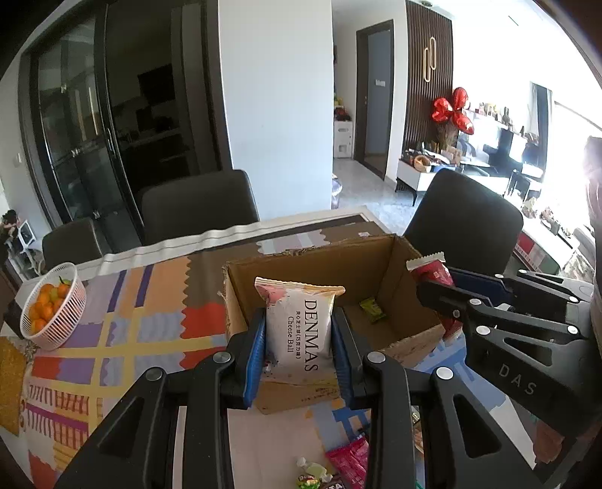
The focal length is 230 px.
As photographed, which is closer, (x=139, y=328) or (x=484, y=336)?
(x=484, y=336)

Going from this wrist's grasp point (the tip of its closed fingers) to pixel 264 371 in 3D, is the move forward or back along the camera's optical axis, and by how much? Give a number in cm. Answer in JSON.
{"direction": "back", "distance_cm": 3.5}

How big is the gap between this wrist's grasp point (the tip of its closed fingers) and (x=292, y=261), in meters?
0.145

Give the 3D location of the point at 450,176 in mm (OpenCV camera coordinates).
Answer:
(508, -264, 615)

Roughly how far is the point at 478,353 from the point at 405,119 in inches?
99.50

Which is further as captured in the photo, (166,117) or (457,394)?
(166,117)

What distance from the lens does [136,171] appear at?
2.562m

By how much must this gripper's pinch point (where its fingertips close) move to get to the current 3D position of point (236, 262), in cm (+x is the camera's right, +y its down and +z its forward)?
(-7.1, -2.7, 12.7)

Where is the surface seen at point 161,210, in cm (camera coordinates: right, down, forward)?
(-41.8, -13.9, 61.0)

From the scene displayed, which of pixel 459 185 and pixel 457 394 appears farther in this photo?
pixel 459 185

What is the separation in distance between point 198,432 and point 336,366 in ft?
0.207

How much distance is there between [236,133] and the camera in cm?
106.7

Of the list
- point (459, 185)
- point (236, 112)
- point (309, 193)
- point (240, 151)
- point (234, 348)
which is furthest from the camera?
point (309, 193)

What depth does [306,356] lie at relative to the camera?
0.093 m

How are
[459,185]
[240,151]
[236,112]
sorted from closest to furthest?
[459,185]
[236,112]
[240,151]

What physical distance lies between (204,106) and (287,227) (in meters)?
1.031

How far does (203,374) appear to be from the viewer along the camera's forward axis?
6.6 centimetres

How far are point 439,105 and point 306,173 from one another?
5.810 feet

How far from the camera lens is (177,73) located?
3.014 feet

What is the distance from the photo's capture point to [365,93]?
262.4 centimetres

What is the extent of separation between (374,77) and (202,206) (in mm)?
3301

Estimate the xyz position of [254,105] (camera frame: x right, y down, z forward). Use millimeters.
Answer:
(-226, -775, 992)

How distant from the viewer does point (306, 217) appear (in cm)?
61.5

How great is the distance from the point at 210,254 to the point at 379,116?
323.0 centimetres

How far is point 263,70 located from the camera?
0.881 metres

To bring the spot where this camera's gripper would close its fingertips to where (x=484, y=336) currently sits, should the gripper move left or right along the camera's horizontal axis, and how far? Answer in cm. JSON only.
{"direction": "right", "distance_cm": 7.6}

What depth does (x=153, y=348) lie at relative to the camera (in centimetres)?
31.9
